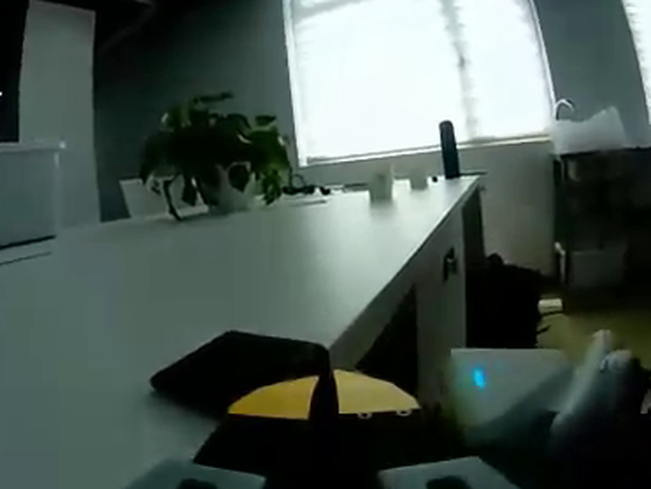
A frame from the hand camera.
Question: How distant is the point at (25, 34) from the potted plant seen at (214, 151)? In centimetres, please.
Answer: 268.8 centimetres

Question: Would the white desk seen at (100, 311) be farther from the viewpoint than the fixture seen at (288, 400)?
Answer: yes

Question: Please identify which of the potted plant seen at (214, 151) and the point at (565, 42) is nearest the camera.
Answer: the potted plant seen at (214, 151)

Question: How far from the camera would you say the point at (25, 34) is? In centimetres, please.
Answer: 182.9 centimetres

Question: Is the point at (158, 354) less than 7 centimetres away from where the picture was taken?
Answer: no

